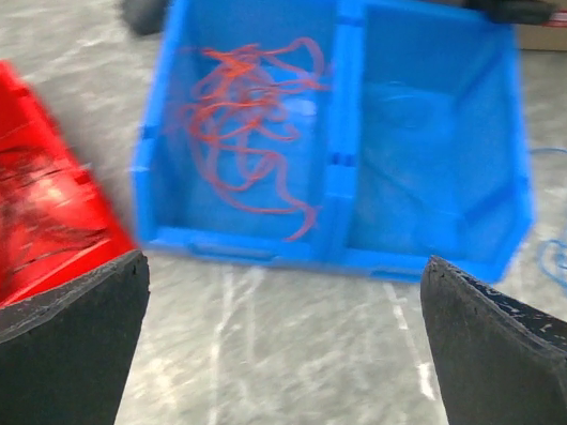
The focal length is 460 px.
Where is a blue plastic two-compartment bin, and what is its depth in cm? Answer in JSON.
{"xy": [407, 157], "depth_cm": 48.4}
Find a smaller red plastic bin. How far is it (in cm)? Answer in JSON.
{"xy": [10, 222], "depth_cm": 40.3}
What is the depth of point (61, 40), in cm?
48.5
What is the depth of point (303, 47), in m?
0.467
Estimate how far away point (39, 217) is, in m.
0.408
